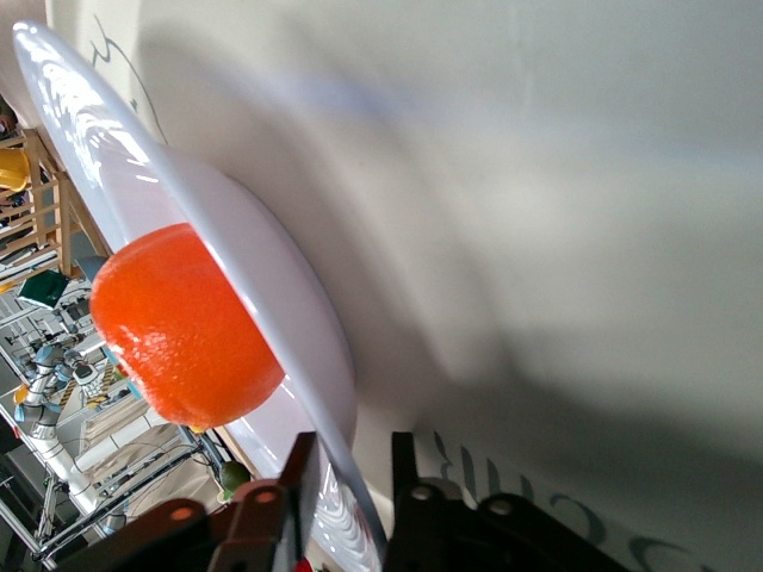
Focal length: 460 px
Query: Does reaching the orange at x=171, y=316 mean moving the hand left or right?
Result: left
